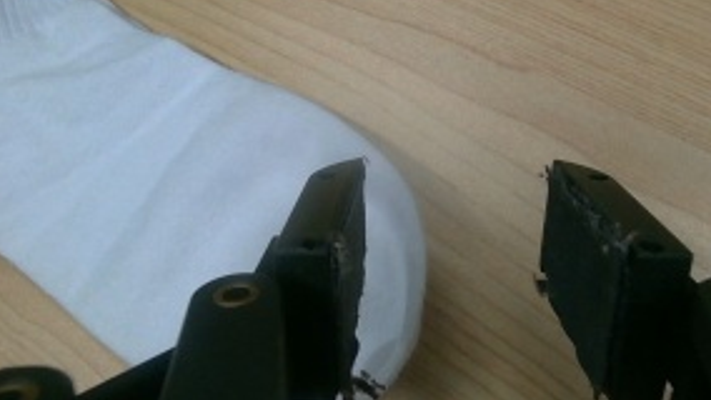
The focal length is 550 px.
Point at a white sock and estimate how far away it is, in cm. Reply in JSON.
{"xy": [116, 161], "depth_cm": 16.8}
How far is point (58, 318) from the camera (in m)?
0.156
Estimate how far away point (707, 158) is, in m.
0.147
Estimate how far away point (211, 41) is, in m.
0.184
